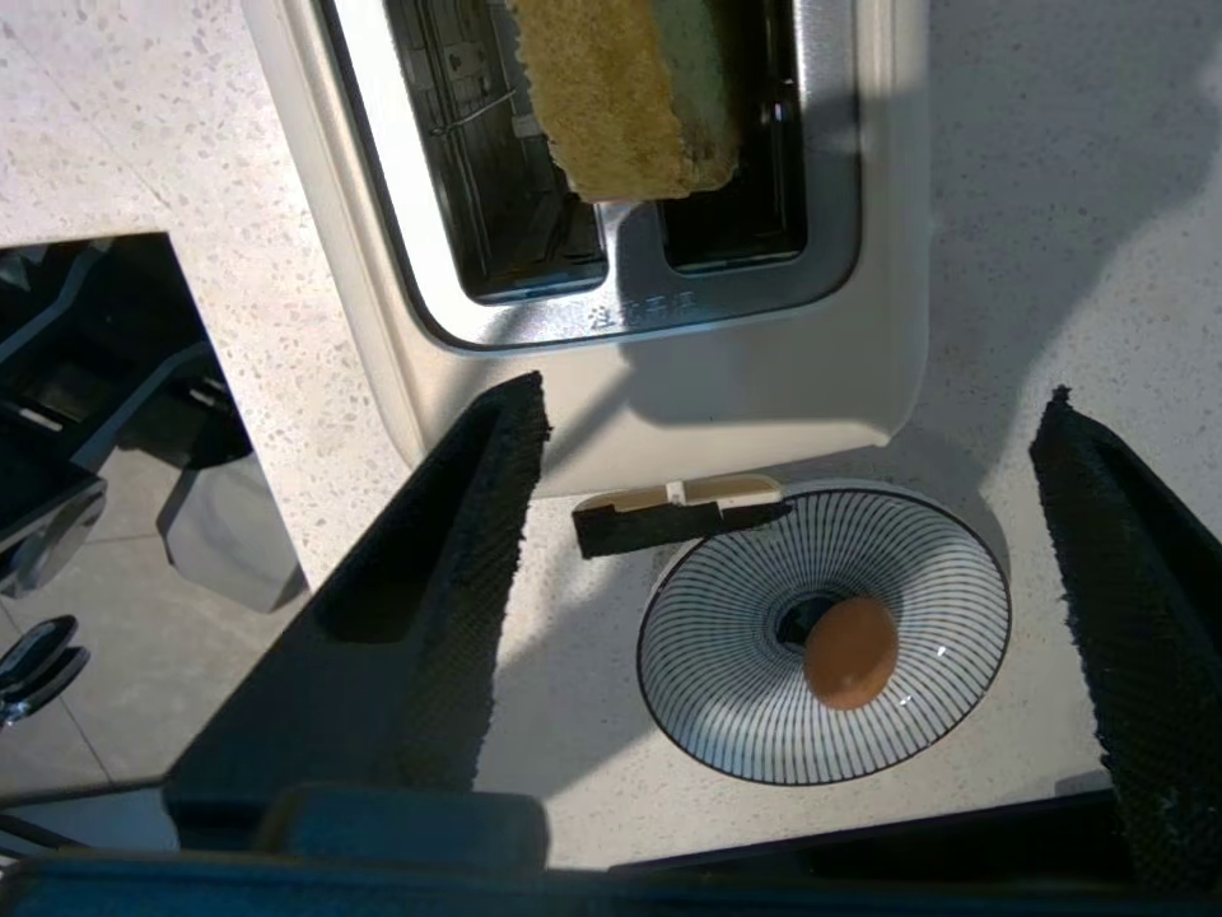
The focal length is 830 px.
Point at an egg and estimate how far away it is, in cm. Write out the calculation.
Position in the image: (848, 660)
Opposite edges: (850, 599), (850, 708)
Apparent size = 708 - 599 = 109 px
Actual size ~ 5.0 cm
Depth = focal length * actual size / apparent size = 830 * 5.0 / 109 = 38.1 cm
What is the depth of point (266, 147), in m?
0.28
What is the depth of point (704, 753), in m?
0.40
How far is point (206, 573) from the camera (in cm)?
105.2
